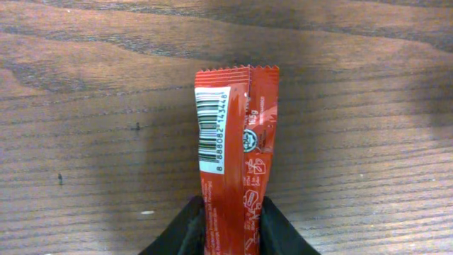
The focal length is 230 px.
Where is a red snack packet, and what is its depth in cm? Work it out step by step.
Pixel: (235, 151)
Endpoints: (199, 160), (270, 160)
Apparent span = 270 − 199 = 71 px
True span ≈ 2.6 cm
Depth = focal length × true span ÷ apparent span = 230 × 2.6 ÷ 71 = 8.4 cm
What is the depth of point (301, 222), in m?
0.099
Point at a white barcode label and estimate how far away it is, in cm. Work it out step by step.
Pixel: (211, 96)
Endpoints: (212, 88), (212, 172)
Apparent span = 172 − 88 = 84 px
True span ≈ 3.1 cm
Depth = focal length × true span ÷ apparent span = 230 × 3.1 ÷ 84 = 8.5 cm
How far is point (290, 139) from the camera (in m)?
0.099
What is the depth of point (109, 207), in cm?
9.6
